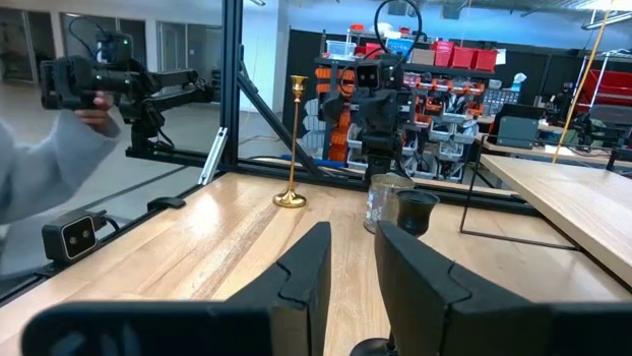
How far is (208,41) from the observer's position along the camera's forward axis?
14.067 ft

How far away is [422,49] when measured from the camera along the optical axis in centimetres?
215.6

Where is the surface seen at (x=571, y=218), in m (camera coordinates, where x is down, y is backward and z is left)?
(0.036, -0.286, -0.228)

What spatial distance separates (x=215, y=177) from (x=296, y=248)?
71.9 centimetres

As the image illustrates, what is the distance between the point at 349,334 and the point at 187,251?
0.813 ft

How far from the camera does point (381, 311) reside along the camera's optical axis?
0.366 meters

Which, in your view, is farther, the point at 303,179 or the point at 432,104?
the point at 432,104

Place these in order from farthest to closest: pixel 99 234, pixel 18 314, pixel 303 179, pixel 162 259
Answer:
pixel 303 179
pixel 99 234
pixel 162 259
pixel 18 314

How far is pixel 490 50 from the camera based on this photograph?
6.864ft

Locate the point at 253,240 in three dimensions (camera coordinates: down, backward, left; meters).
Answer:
(0.095, -0.496, 0.095)

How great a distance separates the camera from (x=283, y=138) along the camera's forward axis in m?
0.759

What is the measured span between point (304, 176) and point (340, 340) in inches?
19.29

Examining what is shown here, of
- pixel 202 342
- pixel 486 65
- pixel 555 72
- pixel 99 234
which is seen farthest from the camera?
pixel 555 72

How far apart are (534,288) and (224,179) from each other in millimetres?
624

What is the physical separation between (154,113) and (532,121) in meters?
2.168

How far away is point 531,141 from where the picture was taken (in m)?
2.063

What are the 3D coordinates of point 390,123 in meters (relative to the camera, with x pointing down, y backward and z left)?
(-0.092, -0.551, -0.126)

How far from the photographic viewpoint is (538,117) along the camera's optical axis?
6.655ft

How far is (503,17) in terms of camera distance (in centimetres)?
402.7

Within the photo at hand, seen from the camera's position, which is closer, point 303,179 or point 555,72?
point 303,179

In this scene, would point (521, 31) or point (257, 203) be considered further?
point (521, 31)

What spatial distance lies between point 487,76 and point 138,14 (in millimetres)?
4194

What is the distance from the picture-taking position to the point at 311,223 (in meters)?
0.574
